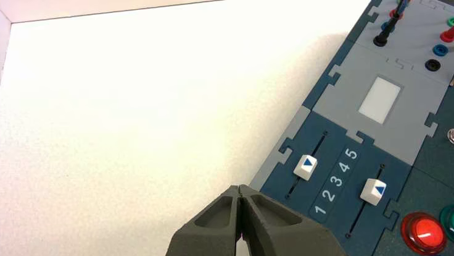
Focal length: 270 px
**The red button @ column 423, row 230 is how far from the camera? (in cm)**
Approximately 20.1 centimetres.

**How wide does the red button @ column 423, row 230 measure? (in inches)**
It measures about 1.2 inches.

